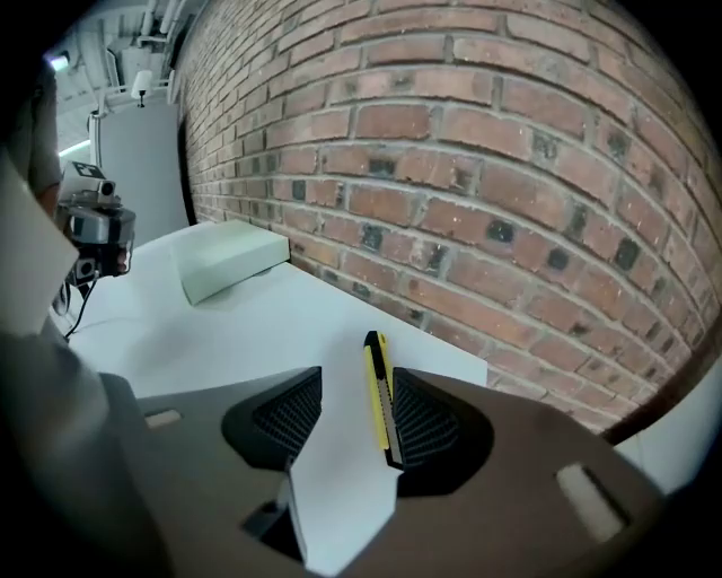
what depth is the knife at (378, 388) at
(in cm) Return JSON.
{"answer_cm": 17.4}
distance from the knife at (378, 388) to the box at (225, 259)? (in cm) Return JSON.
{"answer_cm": 33.9}
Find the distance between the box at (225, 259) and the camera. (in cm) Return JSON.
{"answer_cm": 27.1}
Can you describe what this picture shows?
A gripper with black ribbed fingers is positioned over a yellow and black utility knife on a white table beside a brick wall, with a pale box farther back.
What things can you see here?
Utility knife, pale box, white table, brick wall, gripper fingers, another device with a camera
